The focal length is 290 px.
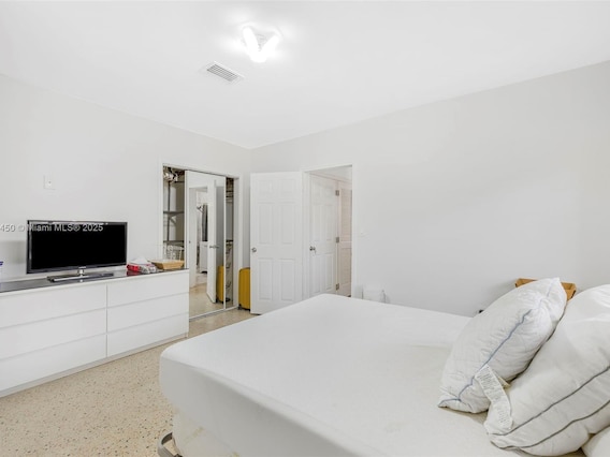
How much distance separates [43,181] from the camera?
2646mm

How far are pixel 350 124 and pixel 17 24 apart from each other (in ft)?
9.97

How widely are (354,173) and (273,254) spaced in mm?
1640

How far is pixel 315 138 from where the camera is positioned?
4.00 meters

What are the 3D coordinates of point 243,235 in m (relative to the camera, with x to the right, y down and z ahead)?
(-0.97, 0.11, 4.50)

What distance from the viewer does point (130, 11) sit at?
5.82 ft

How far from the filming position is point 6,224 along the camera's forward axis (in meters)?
2.46

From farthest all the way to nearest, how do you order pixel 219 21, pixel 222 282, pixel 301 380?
pixel 222 282
pixel 219 21
pixel 301 380

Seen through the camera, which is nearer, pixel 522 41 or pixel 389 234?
pixel 522 41

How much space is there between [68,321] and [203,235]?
2.28m

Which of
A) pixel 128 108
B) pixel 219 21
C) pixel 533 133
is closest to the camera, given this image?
pixel 219 21

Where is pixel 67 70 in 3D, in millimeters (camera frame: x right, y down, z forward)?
(-1973, -1315, 2401)

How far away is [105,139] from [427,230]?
3.58 m

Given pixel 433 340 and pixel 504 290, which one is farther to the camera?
pixel 504 290

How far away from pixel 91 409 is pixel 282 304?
2.40 meters

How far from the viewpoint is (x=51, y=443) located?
167 centimetres

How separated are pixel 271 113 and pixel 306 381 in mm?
2936

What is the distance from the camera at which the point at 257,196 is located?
4.26 meters

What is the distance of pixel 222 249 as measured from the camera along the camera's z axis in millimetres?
4572

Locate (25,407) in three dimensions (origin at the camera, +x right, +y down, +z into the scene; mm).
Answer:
(-1937, 1239, 2008)

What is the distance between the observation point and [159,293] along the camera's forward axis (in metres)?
3.01

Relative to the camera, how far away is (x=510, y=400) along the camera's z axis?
0.84 metres

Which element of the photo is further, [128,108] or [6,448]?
[128,108]
